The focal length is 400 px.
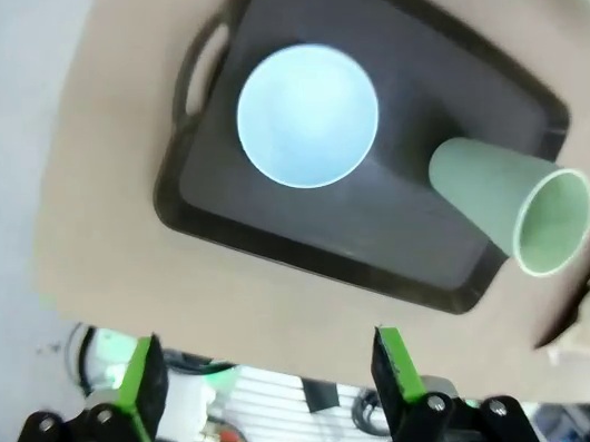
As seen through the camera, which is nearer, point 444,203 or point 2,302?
point 444,203

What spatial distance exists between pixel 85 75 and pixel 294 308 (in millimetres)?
328

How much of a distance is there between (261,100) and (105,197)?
0.180m

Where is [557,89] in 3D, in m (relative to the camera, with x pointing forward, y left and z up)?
(0.393, -0.311, 0.158)

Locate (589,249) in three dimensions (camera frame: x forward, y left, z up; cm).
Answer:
(49.6, -44.4, -4.2)

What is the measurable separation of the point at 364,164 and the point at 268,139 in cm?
10.6

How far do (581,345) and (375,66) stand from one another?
0.600 meters

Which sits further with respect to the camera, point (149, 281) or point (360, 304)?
point (360, 304)

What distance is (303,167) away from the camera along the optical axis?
0.344 meters

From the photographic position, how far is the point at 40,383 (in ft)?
4.680

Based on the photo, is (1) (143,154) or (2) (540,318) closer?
(1) (143,154)

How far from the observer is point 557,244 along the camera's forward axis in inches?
11.43

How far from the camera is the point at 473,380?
555 mm

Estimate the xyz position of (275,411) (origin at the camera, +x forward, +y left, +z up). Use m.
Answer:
(0.701, 0.038, -0.357)

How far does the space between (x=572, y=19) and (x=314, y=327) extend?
0.494m

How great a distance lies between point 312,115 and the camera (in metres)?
0.358

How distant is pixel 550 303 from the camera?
1.713 feet

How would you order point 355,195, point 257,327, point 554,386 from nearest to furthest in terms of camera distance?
1. point 355,195
2. point 257,327
3. point 554,386

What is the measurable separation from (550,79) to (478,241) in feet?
0.707

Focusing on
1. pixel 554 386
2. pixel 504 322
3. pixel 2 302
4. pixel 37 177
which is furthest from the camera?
pixel 2 302

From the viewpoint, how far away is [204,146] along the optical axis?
36.3 cm

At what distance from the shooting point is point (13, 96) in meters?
0.995

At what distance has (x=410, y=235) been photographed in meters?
0.430
